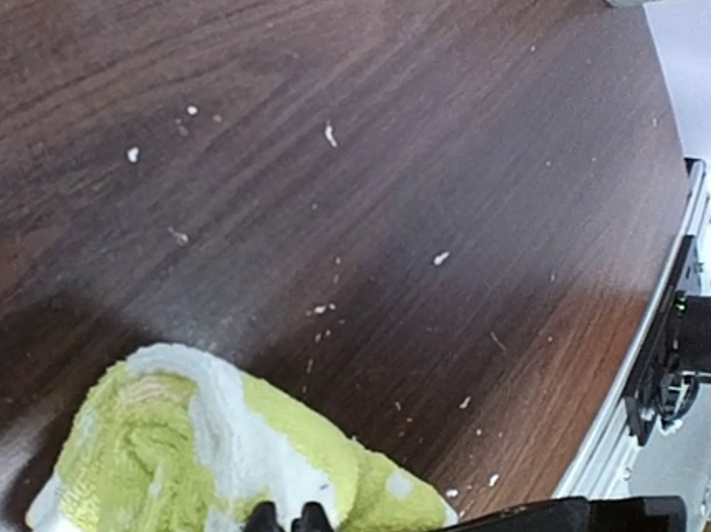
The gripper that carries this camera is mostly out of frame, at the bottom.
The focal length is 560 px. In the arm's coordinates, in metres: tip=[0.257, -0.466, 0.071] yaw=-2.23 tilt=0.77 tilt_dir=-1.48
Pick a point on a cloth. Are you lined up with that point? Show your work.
Cloth: pixel (181, 440)
Spot straight below the gripper: (159, 443)
Gap right in the picture ~ -0.010 m, ignoring height (the point only appears right of the landing spot because of the viewpoint)
Gap up in the picture ~ 0.013 m
Picture right, in the arm's axes = (cos(yaw), sin(yaw)) = (cos(-2.23), sin(-2.23)) = (-0.612, -0.790)
Picture up, in the arm's axes = (-sin(yaw), cos(yaw)) = (0.790, -0.612)
Move = gap right * picture right + gap up * picture up = -0.010 * (-0.612, -0.790) + 0.013 * (0.790, -0.612) = (0.016, 0.000) m
Goal = tip + move = (0.257, -0.466) + (0.016, 0.000) = (0.273, -0.466) m
Distance to move = sqrt(0.016**2 + 0.000**2) = 0.016 m
Lined up (within 0.02 m)? 0.016 < 0.02, so yes
